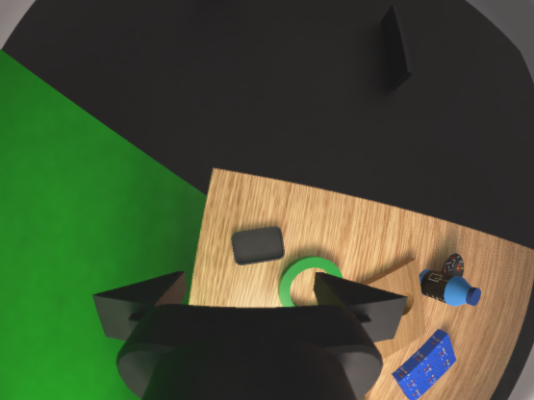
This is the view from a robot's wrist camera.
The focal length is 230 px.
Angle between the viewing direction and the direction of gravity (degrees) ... 7
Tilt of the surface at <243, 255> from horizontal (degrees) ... 0
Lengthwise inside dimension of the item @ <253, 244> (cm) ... 8
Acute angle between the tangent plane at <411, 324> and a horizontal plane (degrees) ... 0
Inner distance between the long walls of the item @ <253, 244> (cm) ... 5
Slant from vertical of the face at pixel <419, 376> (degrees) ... 90
